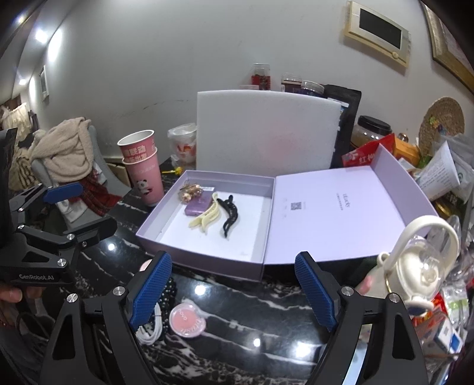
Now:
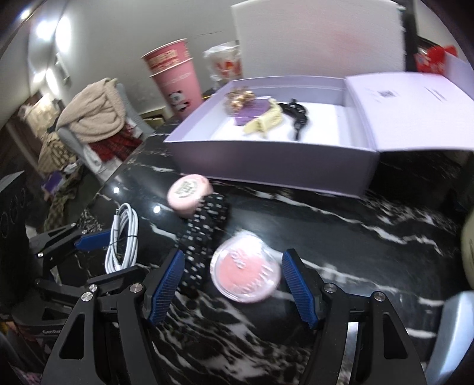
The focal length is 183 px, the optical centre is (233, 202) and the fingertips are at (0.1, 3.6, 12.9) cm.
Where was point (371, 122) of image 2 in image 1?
[270, 238]
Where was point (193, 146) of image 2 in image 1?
[154, 245]
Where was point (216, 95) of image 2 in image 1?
[172, 188]
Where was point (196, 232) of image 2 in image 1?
[160, 302]
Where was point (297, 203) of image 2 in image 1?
[218, 284]
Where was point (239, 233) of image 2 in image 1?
[184, 300]
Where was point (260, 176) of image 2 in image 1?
[197, 266]
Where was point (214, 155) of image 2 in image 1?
[168, 252]
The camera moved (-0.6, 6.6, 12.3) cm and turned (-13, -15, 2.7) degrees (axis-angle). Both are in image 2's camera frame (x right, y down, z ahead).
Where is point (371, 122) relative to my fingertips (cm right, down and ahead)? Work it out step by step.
Match in image 1: (270, 238)
Lens distortion: too large to triangulate
Depth ≈ 12.2 cm
Right of the camera ≈ 12.9 cm
Down from the camera ≈ -7.5 cm
From the fingertips = (right, down, depth) - fingertips = (12.9, -7.5, 12.2) - (0.1, 3.6, 12.9) = (12.8, -11.1, -0.7) cm
Is that point where the fingertips would close? no
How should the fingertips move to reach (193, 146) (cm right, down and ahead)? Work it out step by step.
Match in image 1: (154, 245)
Lens distortion: too large to triangulate
Depth ≈ 18.6 cm
Right of the camera ≈ -4.4 cm
Down from the camera ≈ -6.0 cm
From the fingertips = (right, down, depth) - fingertips = (-4.4, -6.0, 18.6) - (0.1, 3.6, 12.9) = (-4.5, -9.6, 5.7) cm
Is that point where the fingertips would close? no
